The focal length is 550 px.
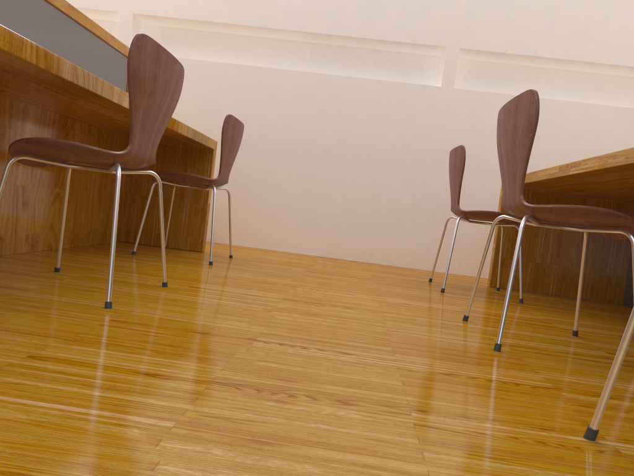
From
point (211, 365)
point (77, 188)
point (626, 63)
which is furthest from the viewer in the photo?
point (626, 63)

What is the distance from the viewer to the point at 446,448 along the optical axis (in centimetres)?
76

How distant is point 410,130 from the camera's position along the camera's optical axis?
3.62 meters

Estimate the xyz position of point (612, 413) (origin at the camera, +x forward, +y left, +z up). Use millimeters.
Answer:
(1012, -544, -323)

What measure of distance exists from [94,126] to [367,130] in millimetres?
1774

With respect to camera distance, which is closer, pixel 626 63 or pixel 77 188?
pixel 77 188

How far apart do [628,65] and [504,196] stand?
8.28 ft

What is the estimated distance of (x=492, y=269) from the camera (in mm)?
3052

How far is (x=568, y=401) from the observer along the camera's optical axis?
3.46 ft

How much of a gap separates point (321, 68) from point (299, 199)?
963mm

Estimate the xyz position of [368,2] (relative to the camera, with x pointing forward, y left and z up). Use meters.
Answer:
(3.61, -0.34, 1.55)

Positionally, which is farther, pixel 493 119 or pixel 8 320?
pixel 493 119

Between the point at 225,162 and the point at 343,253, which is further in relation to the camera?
the point at 343,253

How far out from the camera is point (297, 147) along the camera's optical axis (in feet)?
12.1

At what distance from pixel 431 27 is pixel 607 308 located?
80.4 inches

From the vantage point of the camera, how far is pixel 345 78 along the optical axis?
11.9ft

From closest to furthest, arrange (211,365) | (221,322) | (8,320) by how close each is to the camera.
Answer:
(211,365), (8,320), (221,322)

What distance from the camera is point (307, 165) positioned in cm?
368

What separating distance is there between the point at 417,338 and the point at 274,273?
1.12 metres

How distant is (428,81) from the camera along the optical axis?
3.82 meters

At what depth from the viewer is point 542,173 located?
7.93ft

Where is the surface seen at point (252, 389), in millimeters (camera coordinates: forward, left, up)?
(898, 105, -247)

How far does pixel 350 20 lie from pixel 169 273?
2.34 m
